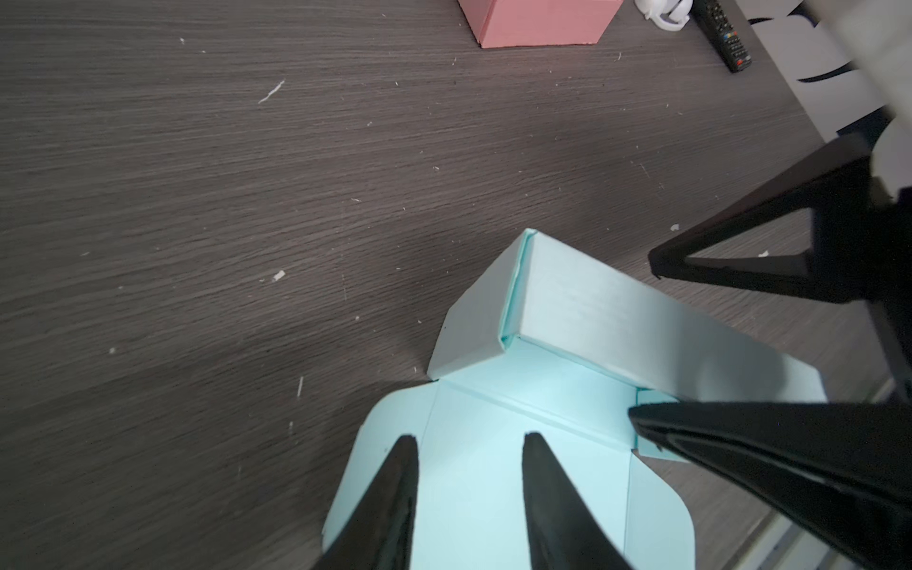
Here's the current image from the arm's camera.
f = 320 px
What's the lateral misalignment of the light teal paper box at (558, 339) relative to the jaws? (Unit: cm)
right 2.8

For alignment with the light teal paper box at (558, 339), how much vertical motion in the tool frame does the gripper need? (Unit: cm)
up 2.8

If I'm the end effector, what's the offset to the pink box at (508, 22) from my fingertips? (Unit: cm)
right 3.7 / up 14.4 / forward 26.6

